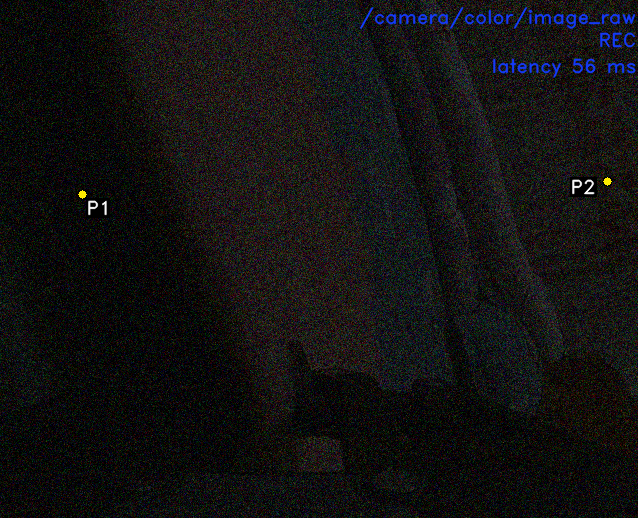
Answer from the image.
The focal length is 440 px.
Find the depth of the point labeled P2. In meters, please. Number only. 2.17
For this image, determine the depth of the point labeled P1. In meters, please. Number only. 0.12
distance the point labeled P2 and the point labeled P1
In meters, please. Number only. 2.75
